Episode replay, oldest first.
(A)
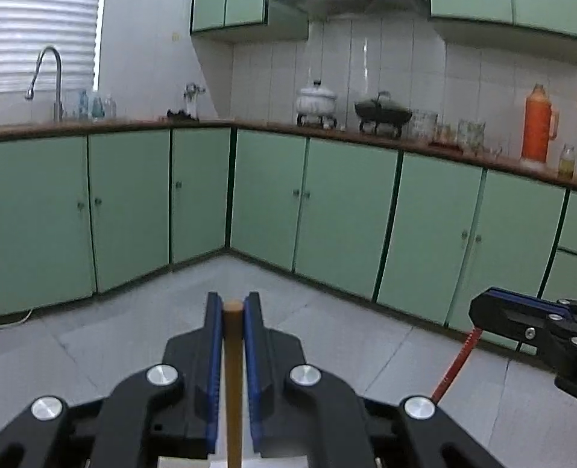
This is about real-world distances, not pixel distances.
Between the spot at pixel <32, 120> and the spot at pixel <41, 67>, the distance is 0.3m.
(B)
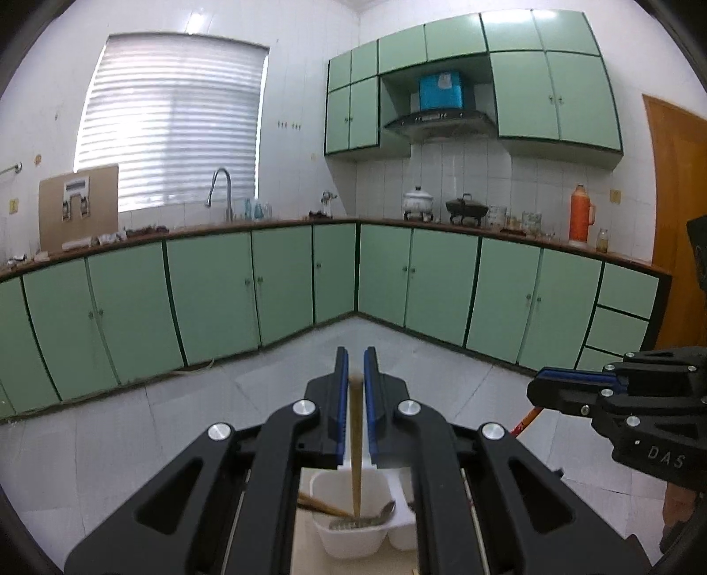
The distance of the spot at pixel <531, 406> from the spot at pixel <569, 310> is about 0.5m.
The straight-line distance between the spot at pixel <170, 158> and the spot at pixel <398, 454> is 2.0m.
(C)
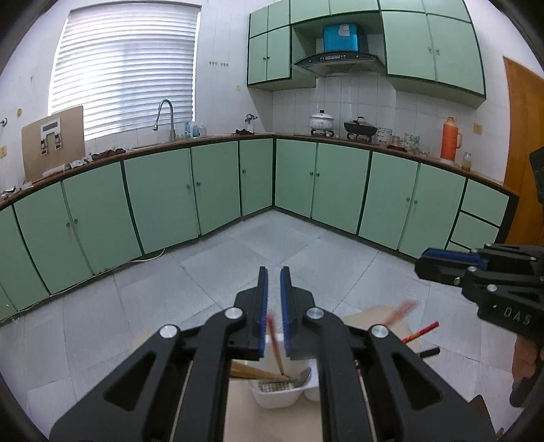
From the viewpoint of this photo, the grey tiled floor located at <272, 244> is 1.6m away.
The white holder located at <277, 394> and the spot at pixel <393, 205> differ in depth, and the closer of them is the white holder located at <277, 394>.
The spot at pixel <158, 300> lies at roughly 1.0m from the camera.
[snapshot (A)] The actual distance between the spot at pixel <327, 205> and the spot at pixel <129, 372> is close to 1.1m.
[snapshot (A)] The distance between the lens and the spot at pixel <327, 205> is 1.7m.
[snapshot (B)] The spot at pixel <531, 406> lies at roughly 1.1m from the camera.
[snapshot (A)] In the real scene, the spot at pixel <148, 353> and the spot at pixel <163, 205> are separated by 0.7m, point to point.
